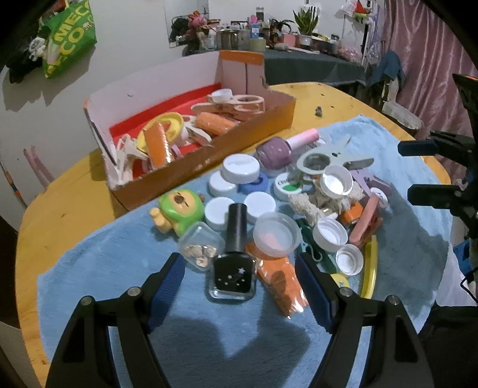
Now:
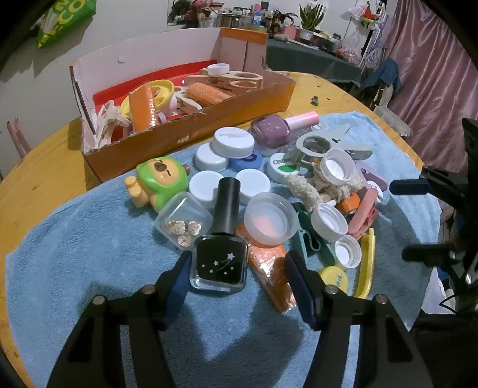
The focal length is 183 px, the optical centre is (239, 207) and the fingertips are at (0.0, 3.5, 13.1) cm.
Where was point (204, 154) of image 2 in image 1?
[216, 182]
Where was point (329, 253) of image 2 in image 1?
[330, 262]
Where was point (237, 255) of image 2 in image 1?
[247, 269]
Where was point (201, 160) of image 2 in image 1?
[214, 188]
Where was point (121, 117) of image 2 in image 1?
[139, 153]
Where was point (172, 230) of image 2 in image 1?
[190, 253]
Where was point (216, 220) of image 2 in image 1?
[228, 241]
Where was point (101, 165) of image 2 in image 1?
[126, 197]
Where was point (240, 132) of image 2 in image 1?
[246, 158]
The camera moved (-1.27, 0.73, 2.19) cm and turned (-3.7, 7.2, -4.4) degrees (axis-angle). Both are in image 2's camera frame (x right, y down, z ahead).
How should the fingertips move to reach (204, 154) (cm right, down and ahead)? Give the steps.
Match in image 1: (216, 182)
Lens distortion: too large to triangulate
Depth ≈ 15.7 cm
Right of the camera ≈ -3.1 cm
Down from the camera ≈ -4.7 cm
From the fingertips = (right, down, depth) − fingertips = (-3.1, -4.7, 15.7) − (0.0, 3.5, 13.1) = (-3.1, -8.2, 2.6) cm
Between the fingers? no
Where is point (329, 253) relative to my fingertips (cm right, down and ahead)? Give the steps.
Match in image 1: (330, 262)
Lens distortion: significant, but it mostly cancels in the depth
Corrected for the turn = (330, 262) rotated by (3.7, -7.2, 4.4) degrees = (298, 252)
Parallax in x = 298 − 329 = -31 px
Pixels from centre = 298 − 239 = 59 px
Depth = (focal length × move right − pixels from centre × move ahead) ÷ parallax = (183 × (-1.27) − 59 × 2.19) ÷ (-31) = (-232.41 − 129.21) ÷ (-31) = -361.62 ÷ (-31) = 11.7 cm
Right of the camera ≈ 6.5 cm
Down from the camera ≈ 3.3 cm
From the fingertips = (right, down, depth) − fingertips = (6.5, 3.3, 11.7) − (0.0, 3.5, 13.1) = (6.5, -0.2, -1.4) cm
Between the fingers? no
